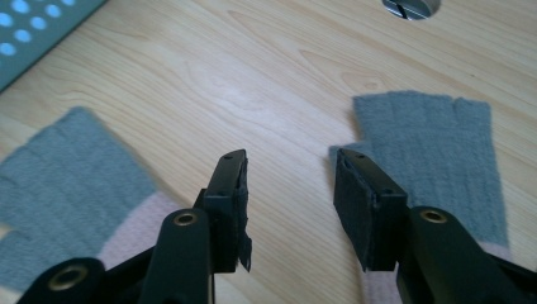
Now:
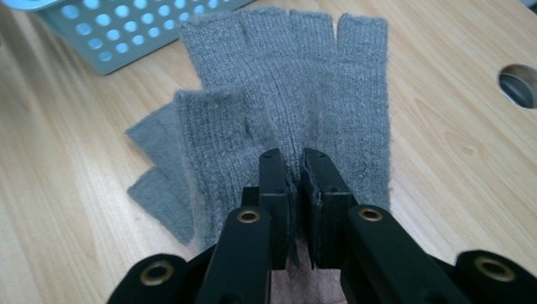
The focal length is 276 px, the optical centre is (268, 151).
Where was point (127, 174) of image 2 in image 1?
out of view
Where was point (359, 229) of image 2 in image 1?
on the gripper
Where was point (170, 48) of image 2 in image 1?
[11, 88]
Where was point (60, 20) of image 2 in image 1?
out of view
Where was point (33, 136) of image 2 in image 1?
out of view
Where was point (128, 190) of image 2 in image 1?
out of view
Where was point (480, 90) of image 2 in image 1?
[366, 17]
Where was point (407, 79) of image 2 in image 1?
[284, 32]
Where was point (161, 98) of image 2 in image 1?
[12, 148]
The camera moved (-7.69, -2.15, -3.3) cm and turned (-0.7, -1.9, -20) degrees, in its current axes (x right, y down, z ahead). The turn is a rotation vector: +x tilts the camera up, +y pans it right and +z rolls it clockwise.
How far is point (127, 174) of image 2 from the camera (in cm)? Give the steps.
In image 1: out of view, so can't triangulate
Estimated depth ~ 21.9 cm
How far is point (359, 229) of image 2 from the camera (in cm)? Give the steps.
In image 1: it moves with the camera, so can't triangulate
Estimated depth ~ 6.3 cm
